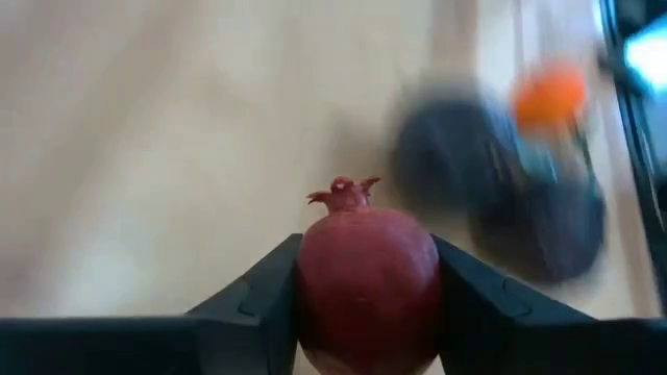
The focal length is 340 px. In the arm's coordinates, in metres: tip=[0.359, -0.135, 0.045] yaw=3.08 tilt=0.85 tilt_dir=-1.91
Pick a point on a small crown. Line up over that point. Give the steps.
Small crown: pixel (345, 197)
Going straight down, the gripper lands at: (366, 249)
Gap right in the image ≈ -0.013 m
Gap up in the image ≈ 0.010 m
Image right, in the arm's axes = (cos(yaw), sin(yaw)) = (cos(3.08), sin(3.08)) = (-0.998, 0.062)
Image up, in the arm's axes = (-sin(yaw), cos(yaw)) = (-0.062, -0.998)
Move = gap right × image right + gap up × image up = -0.013 × (-0.998, 0.062) + 0.010 × (-0.062, -0.998) = (0.012, -0.011) m
Target = tip + move = (0.359, -0.135) + (0.012, -0.011) = (0.371, -0.146) m
Distance to move = √(0.012² + (-0.011)²) = 0.016 m
Lined up before moving (within 0.02 m)? 0.016 < 0.02, so yes
